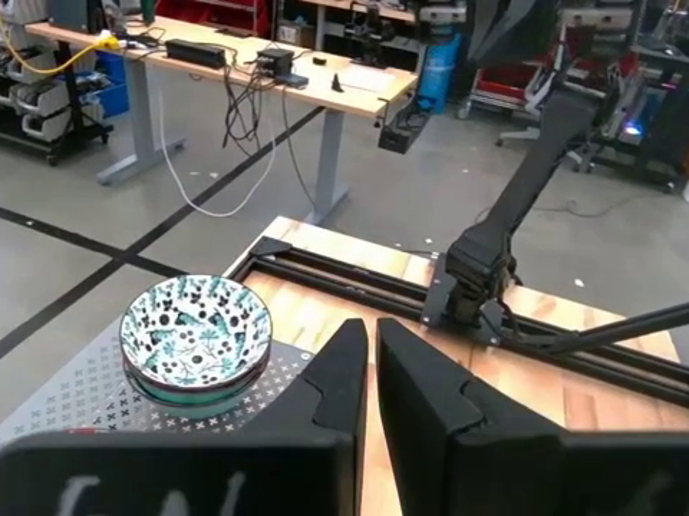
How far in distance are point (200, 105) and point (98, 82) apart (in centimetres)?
95.4

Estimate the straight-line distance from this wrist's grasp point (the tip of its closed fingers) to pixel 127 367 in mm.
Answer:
298

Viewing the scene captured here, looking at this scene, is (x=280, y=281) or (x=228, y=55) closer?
(x=280, y=281)

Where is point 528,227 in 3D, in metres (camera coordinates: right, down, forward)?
(1.142, -0.191, 2.912)

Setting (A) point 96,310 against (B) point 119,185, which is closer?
(A) point 96,310

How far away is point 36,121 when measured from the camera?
8.620ft

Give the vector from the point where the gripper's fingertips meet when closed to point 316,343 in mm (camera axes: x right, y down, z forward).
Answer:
(-50, 110, 598)

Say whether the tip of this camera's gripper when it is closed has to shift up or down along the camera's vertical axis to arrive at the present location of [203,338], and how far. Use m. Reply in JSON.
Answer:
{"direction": "down", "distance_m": 0.054}

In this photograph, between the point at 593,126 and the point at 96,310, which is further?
the point at 96,310

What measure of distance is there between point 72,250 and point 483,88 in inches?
146.23

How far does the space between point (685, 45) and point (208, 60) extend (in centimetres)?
357.4

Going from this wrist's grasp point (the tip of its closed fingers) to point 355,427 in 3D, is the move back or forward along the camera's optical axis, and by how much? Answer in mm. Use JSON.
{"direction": "back", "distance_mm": 48}

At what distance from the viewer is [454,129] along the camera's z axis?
160.75 inches

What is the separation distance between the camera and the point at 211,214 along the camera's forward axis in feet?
8.148

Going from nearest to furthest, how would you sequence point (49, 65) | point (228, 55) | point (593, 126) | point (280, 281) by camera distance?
point (593, 126)
point (280, 281)
point (228, 55)
point (49, 65)

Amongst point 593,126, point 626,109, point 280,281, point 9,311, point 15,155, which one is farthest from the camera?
point 626,109

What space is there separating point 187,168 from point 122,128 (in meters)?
0.775

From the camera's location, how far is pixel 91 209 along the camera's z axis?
237.1 centimetres

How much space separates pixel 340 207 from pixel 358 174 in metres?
0.483

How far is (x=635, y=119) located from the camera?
3.869 m

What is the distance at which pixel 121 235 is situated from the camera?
2233 millimetres

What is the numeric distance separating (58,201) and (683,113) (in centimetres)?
434.6

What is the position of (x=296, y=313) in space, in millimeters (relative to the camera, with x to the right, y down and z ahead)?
(-79, 90, 756)

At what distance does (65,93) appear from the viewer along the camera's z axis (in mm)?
2649

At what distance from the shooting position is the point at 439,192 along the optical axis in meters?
3.084

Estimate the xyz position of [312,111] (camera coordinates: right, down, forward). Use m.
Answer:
(-0.273, -1.233, 3.900)

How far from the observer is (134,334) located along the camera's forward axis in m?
0.371
